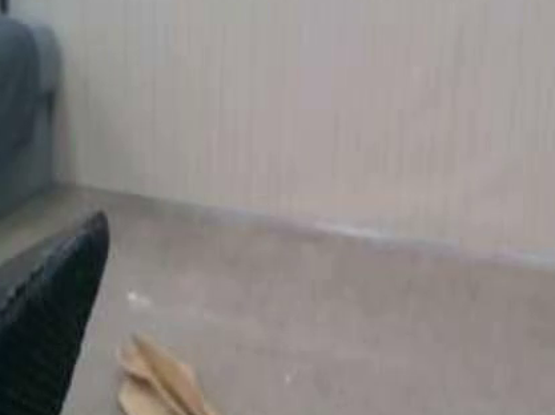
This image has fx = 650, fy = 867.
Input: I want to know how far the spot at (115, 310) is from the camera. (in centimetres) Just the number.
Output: 109.2
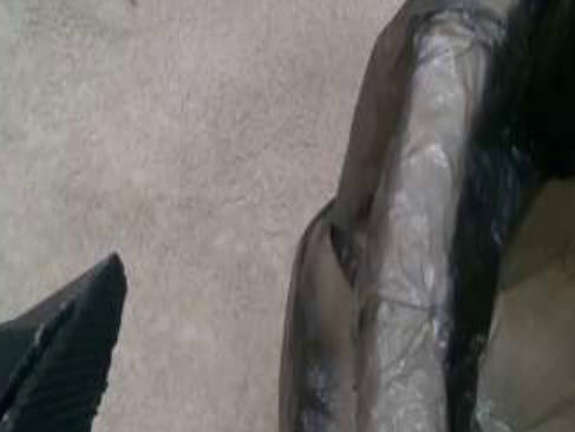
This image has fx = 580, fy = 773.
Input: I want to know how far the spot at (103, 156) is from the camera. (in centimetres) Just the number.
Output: 37.2
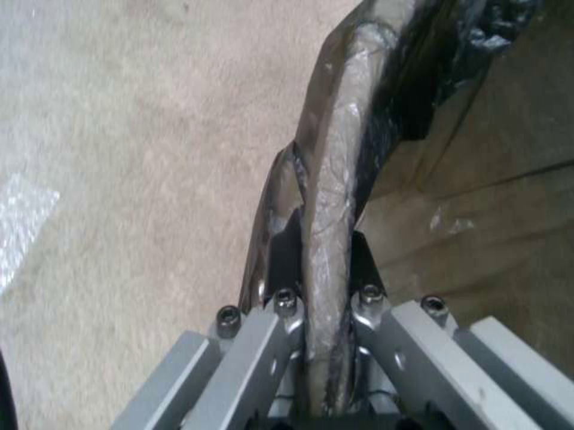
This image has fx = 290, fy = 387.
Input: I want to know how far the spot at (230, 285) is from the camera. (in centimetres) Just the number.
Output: 31.2
